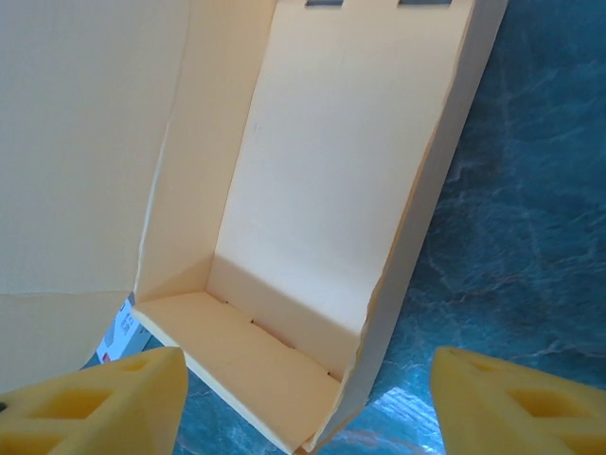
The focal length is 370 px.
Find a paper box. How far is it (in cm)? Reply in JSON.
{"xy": [232, 160], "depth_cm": 18.2}
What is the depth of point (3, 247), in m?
0.125
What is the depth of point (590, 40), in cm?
10.2
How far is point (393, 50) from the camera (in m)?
0.137
